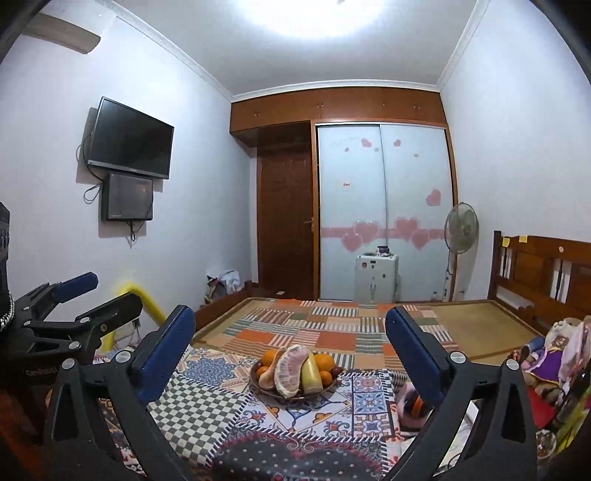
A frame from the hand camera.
nearest pick (pixel column 451, row 94, pixel column 263, row 126) - pixel column 451, row 94
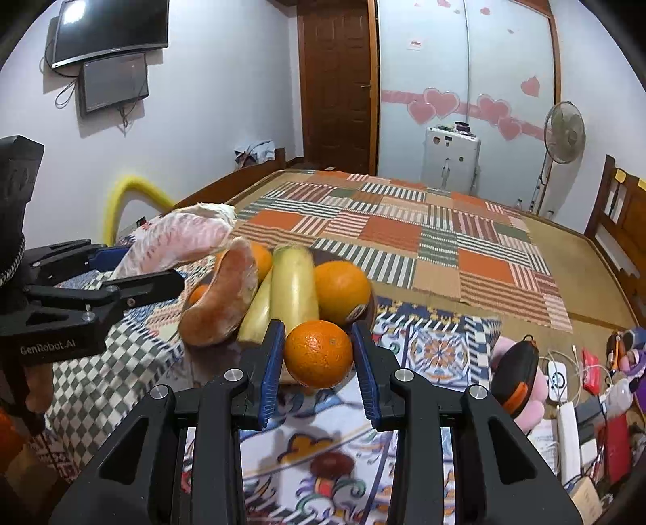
nearest pick (pixel column 179, row 130, pixel column 253, row 282) - pixel column 253, row 282
